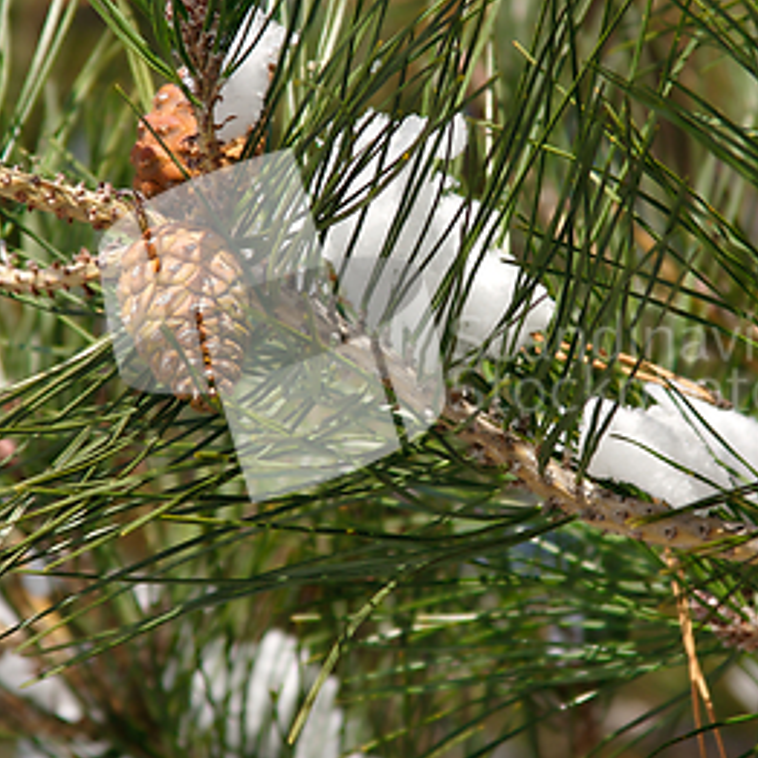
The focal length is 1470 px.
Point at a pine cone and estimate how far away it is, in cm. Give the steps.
Position in the image: (186, 308)
Edges: (163, 224), (201, 403)
Apparent span = sqrt((201 - 163)^2 + (403 - 224)^2) = 183 px
True span ≈ 5.0 cm
Depth = focal length * true span / apparent span = 1470 * 5.0 / 183 = 40.2 cm
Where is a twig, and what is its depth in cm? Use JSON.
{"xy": [698, 527], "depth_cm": 44.2}
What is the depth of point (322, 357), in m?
0.42
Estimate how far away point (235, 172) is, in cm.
41.5
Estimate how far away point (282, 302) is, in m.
0.41
